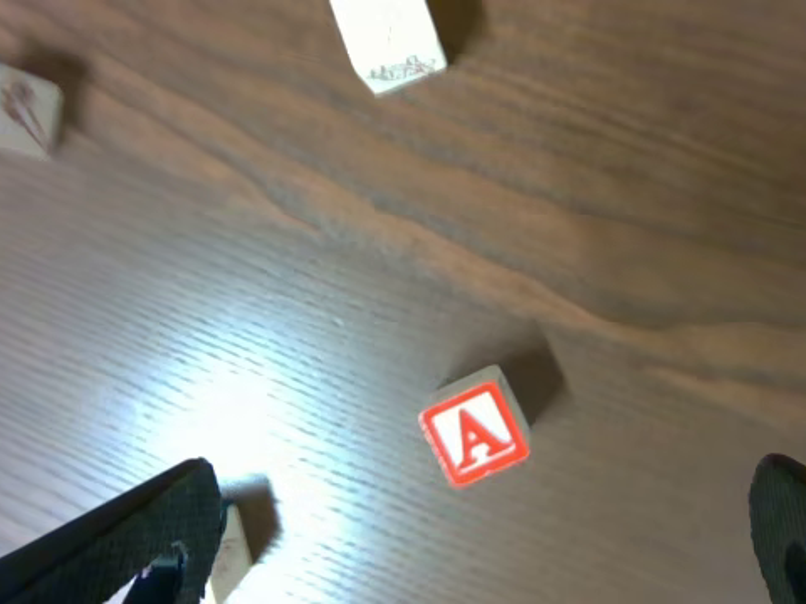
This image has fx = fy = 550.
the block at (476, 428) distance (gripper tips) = 9.4 centimeters
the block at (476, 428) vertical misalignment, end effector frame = down: 4.8 centimeters
